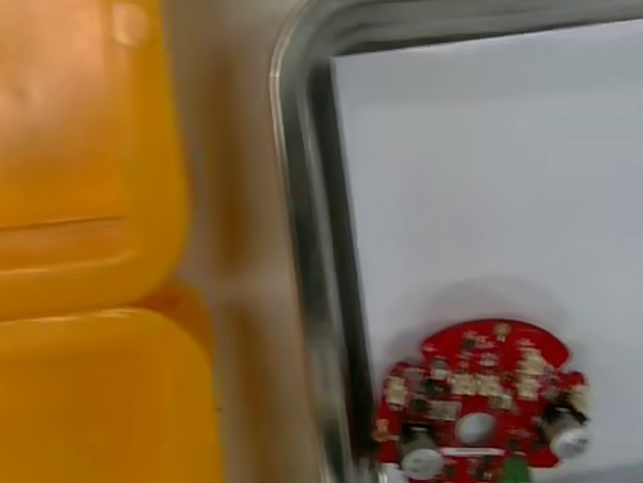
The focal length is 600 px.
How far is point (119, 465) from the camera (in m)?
0.254
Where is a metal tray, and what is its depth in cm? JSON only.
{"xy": [310, 219], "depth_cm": 21.7}
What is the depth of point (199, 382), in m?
0.185
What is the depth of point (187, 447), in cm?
18.8
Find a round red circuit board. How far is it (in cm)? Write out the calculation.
Position in the image: (478, 401)
Opposite edges: (376, 408), (587, 408)
Span in pixels = 587 − 376 = 211 px
Actual span ≈ 9.0 cm
Distance from the camera = focal length × actual span ÷ span in pixels = 600 × 9.0 ÷ 211 = 25.6 cm
